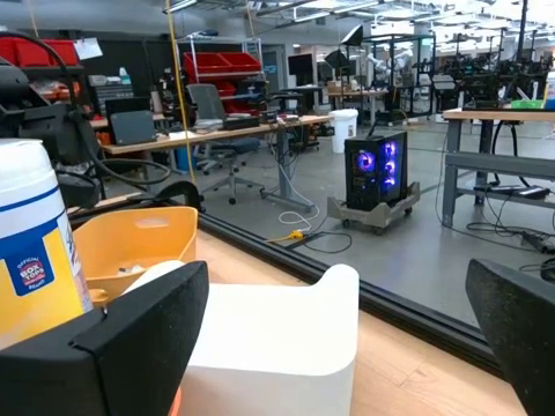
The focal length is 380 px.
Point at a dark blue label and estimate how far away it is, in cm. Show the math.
Pixel: (29, 266)
Edges: (23, 248), (36, 289)
Size in the image = sqrt((36 - 23)**2 + (289 - 248)**2) = 43 px
True size ~ 2.0 cm
Distance from the camera = focal length * true size / size in the image = 380 * 2.0 / 43 = 17.7 cm
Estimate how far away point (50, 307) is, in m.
0.174
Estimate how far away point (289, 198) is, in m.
3.397
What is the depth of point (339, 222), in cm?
296.2
